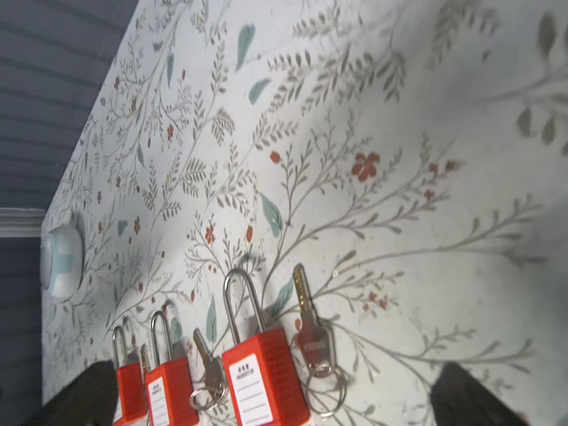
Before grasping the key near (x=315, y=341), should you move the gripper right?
Yep.
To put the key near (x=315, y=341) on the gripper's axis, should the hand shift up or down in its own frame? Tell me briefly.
Shift down.
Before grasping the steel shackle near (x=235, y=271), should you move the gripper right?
Nope.
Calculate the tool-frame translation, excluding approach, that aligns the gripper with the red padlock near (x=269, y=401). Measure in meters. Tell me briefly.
It's 0.003 meters left and 0.077 meters down.
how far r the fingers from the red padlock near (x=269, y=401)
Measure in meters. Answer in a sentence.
The gap between the jaw tips and the red padlock near (x=269, y=401) is about 0.089 meters.
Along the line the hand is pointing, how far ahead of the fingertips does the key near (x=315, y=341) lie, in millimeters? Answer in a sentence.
Counting only the direction the gripper points, the key near (x=315, y=341) is ahead of the jaw tips by 59 millimeters.
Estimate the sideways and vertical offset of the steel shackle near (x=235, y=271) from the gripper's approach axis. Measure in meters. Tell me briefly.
Move 0.024 meters left and 0.049 meters down.
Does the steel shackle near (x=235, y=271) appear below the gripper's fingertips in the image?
Nope.
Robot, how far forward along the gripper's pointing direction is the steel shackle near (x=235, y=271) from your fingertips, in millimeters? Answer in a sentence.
In the pointing direction, the distance still to close between the jaws and the steel shackle near (x=235, y=271) is 105 millimeters.
